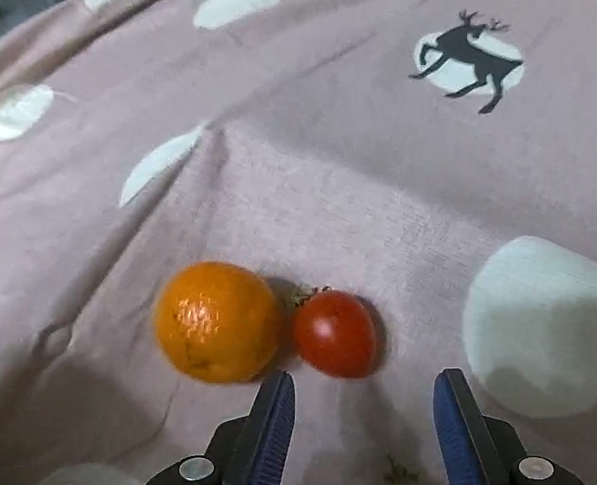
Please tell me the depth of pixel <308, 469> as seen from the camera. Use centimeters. It's roughly 14.2 cm from the lens.
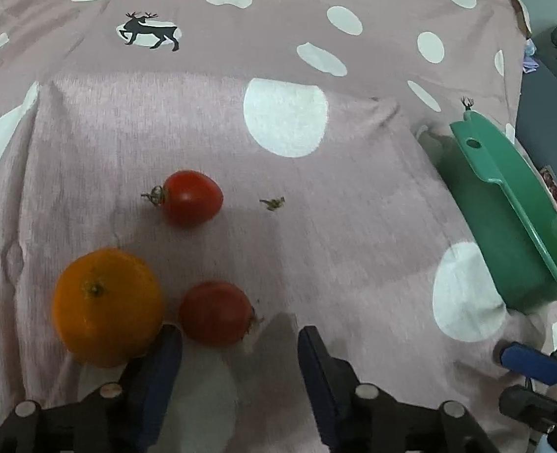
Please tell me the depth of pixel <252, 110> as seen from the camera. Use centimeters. It's roughly 18.8 cm from the lens.
